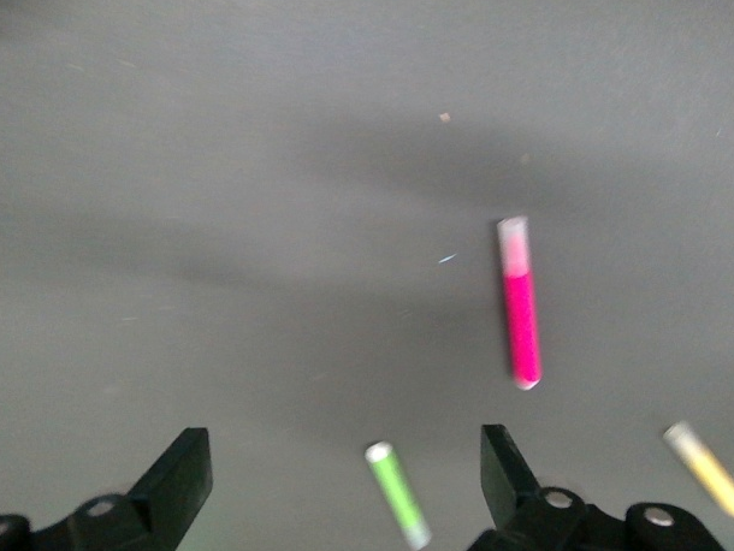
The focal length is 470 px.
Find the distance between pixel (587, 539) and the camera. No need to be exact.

~0.10 m

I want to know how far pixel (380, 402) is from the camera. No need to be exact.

~0.36 m

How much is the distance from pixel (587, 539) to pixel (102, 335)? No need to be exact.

~0.33 m

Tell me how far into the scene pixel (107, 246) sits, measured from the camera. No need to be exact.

~0.30 m

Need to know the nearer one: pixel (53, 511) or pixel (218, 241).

Pixel (218, 241)

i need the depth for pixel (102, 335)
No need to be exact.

~0.33 m

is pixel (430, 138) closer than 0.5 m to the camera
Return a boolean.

True

